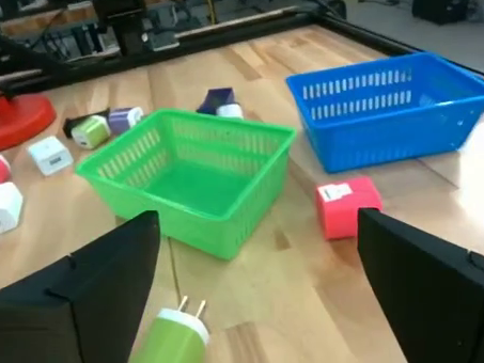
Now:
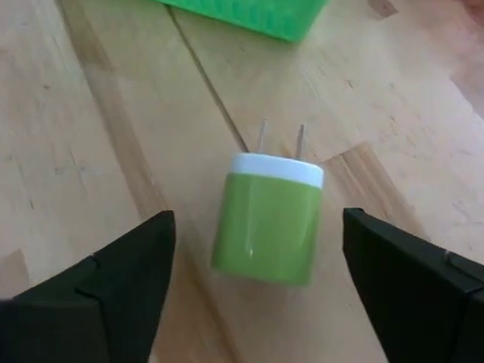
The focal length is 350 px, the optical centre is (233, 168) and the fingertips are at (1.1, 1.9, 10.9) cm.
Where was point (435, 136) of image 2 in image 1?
[296, 320]
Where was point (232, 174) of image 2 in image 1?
[156, 318]
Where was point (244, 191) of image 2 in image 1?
[157, 328]
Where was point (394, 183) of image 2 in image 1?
[263, 347]
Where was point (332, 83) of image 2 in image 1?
[242, 284]
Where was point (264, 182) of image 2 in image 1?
[168, 323]
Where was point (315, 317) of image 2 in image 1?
out of view
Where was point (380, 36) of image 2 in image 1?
[278, 260]
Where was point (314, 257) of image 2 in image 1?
out of view
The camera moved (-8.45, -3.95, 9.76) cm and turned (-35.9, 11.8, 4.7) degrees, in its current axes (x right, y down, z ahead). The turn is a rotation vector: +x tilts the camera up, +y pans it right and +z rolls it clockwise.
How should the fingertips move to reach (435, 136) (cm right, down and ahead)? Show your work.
In image 1: (296, 320)
Lens distortion: small
Corrected for the turn = (296, 320) rotated by (35.9, -11.8, -4.7) degrees = (222, 88)
Parallax in x = 222 - 435 = -213 px
Pixels from centre = 222 - 233 = -11 px
Depth = (focal length · move right - pixels from centre · move ahead) / parallax = (350 · (-8.45) - (-11) · 9.76) / (-213) = (-2957.5 - (-107.36)) / (-213) = -2850.14 / (-213) = 13.4 cm
Right of the camera = (x - centre x) · depth / focal length = (435 - 233) · 13.4 / 350 = 7.7 cm
Down from the camera = (y - centre y) · depth / focal length = (136 - 168) · 13.4 / 350 = -1.2 cm
From the fingertips = (right, down, depth) - fingertips = (7.7, -1.2, 13.4) - (1.1, 1.9, 10.9) = (6.6, -3.1, 2.5) cm
Would closing now pinch that exact spot? no
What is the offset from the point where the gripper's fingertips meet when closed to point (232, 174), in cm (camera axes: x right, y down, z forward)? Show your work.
In image 1: (156, 318)
Lens distortion: small
Corrected for the turn = (156, 318) rotated by (35.9, -11.8, -4.7) degrees = (85, 100)
Parallax in x = 85 - 232 = -147 px
Pixels from centre = 85 - 233 = -148 px
Depth = (focal length · move right - pixels from centre · move ahead) / parallax = (350 · (-8.45) - (-148) · 9.76) / (-147) = (-2957.5 - (-1444.48)) / (-147) = -1513.02 / (-147) = 10.3 cm
Right of the camera = (x - centre x) · depth / focal length = (232 - 233) · 10.3 / 350 = 0.0 cm
Down from the camera = (y - centre y) · depth / focal length = (174 - 168) · 10.3 / 350 = 0.2 cm
From the fingertips = (right, down, depth) - fingertips = (0.0, 0.2, 10.3) - (1.1, 1.9, 10.9) = (-1.1, -1.7, -0.6) cm
Would closing now pinch that exact spot? maybe
